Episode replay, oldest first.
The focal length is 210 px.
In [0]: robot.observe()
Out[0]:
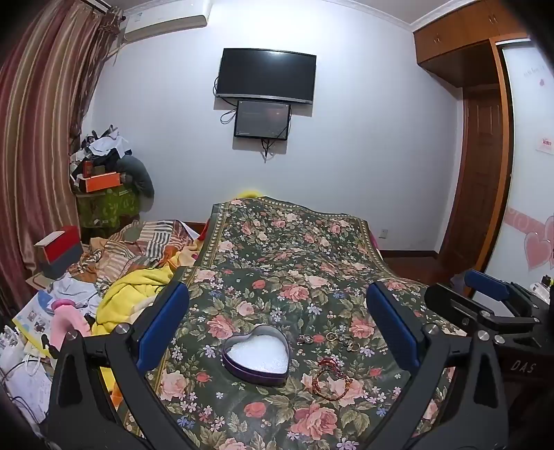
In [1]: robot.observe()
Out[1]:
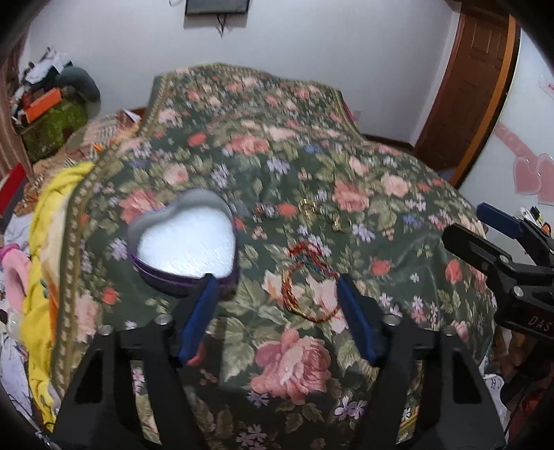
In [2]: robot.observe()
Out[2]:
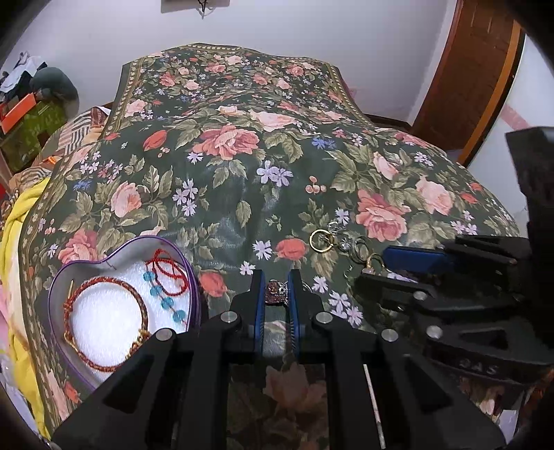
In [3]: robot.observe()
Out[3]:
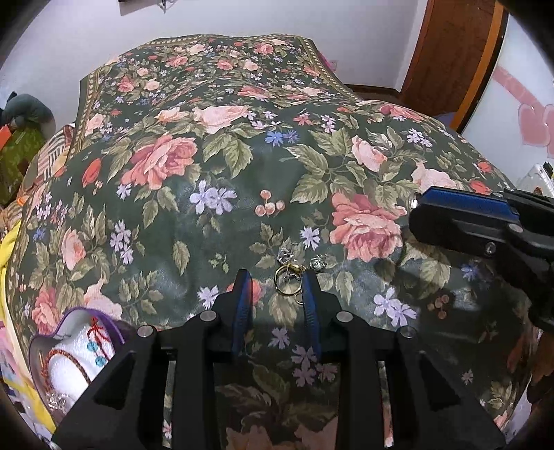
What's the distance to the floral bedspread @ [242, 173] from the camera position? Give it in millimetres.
137 mm.
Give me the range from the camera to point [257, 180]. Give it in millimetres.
138 mm.
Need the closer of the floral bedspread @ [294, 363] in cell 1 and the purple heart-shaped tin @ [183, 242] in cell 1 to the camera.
The floral bedspread.
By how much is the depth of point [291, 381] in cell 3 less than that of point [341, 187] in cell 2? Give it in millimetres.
95 mm.
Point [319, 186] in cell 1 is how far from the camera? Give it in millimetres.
275 mm.
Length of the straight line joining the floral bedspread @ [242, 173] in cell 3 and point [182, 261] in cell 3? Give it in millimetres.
68 mm.
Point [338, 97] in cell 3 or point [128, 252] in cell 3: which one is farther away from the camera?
Point [338, 97] in cell 3.
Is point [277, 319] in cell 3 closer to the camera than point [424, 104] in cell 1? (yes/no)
Yes.
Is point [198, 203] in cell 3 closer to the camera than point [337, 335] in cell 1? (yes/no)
Yes.
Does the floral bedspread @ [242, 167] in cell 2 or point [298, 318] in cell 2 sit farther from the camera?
The floral bedspread @ [242, 167] in cell 2.
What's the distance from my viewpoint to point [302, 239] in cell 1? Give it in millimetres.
220 mm.
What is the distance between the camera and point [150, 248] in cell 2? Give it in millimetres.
110 mm.
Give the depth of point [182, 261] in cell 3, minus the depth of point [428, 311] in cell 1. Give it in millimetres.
-32 mm.
